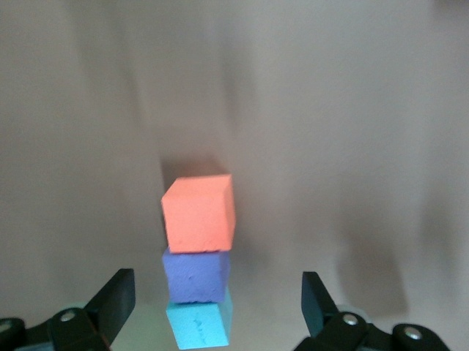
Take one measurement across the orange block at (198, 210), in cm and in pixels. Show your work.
Actual size ≈ 7.8 cm
Opposite edges: (196, 177), (201, 252)
Size in the image = √((201 - 196)² + (252 - 177)²) = 75 px
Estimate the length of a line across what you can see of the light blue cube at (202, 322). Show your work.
Actual size ≈ 7.1 cm
Opposite edges: (172, 330), (232, 315)
Size in the image = √((232 - 172)² + (330 - 315)²) = 62 px
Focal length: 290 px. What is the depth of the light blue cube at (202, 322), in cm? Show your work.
Depth = focal length · actual size / size in the image = 290 · 7.1 / 62 = 33.2 cm
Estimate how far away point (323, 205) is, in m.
0.312
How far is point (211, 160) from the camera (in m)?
0.308
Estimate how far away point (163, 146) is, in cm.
30.8
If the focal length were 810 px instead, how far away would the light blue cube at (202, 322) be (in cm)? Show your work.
Depth = focal length · actual size / size in the image = 810 · 7.1 / 62 = 92.8 cm
